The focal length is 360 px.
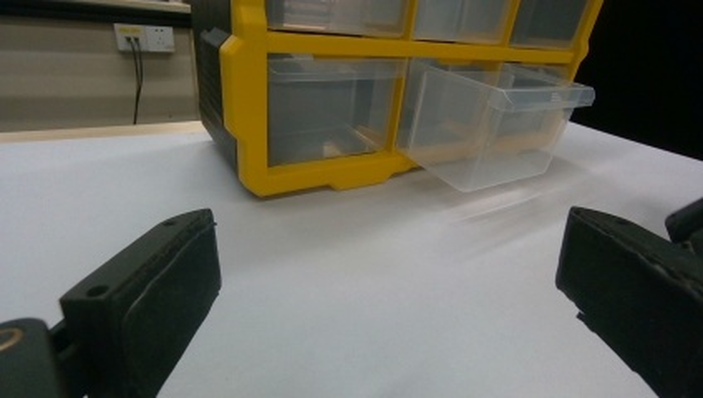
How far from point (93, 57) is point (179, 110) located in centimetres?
26.3

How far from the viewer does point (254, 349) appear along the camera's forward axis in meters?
0.166

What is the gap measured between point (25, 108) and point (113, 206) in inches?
41.79

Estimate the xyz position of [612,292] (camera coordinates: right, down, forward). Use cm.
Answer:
(5.6, 2.0, 7.7)

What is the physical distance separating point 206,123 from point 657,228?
427 millimetres

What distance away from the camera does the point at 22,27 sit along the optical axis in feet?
2.965

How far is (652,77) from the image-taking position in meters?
0.893

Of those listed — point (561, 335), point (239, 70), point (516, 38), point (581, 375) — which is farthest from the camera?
point (516, 38)

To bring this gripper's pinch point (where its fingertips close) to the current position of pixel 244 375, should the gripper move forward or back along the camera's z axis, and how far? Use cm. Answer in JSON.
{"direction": "forward", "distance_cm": 4.0}

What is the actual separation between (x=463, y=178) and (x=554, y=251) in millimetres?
85

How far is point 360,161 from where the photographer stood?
306mm

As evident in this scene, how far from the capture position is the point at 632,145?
536mm

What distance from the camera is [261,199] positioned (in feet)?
0.924

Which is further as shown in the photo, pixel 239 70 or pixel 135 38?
pixel 135 38

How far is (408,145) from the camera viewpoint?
1.037 ft

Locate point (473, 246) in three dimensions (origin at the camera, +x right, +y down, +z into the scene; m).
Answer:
(0.087, 0.034, 0.259)

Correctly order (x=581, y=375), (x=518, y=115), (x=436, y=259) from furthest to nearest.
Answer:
(x=518, y=115)
(x=436, y=259)
(x=581, y=375)

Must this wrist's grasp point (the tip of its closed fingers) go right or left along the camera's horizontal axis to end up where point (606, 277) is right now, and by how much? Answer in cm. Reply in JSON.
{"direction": "right", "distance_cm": 4.6}

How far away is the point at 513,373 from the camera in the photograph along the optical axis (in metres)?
0.169

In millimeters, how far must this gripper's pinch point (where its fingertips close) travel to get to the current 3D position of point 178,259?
62

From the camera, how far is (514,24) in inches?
13.54

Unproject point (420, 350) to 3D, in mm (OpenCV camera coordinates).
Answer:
(33, 74, 175)

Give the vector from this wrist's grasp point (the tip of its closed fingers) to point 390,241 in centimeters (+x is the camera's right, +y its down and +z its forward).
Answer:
(1.8, 2.2, 13.9)

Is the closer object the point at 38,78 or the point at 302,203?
the point at 302,203

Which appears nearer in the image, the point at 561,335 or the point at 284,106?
the point at 561,335

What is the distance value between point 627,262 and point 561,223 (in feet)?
0.859

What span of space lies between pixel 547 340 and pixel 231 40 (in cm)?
24.9
